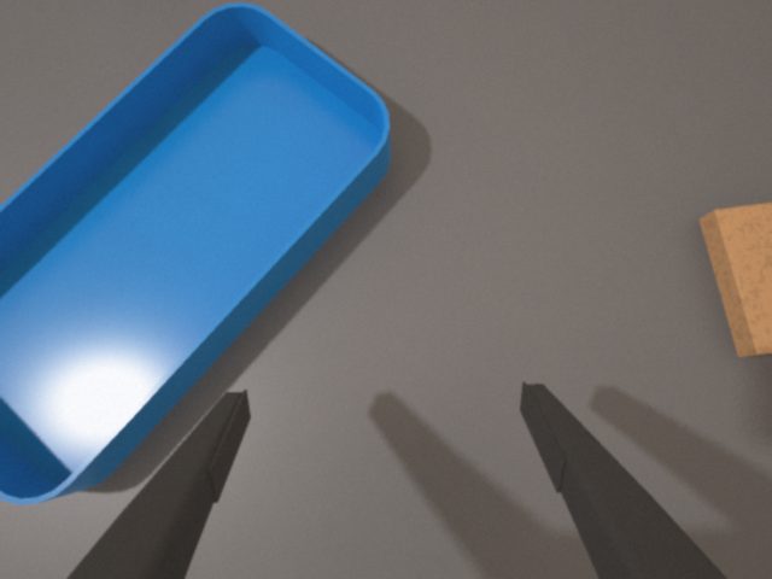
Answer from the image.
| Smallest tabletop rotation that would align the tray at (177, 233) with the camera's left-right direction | 49 deg |
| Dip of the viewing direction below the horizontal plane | 77 deg |
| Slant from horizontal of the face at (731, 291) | 89 deg |
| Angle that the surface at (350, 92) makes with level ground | 90 deg |
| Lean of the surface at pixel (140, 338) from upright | 90 deg |
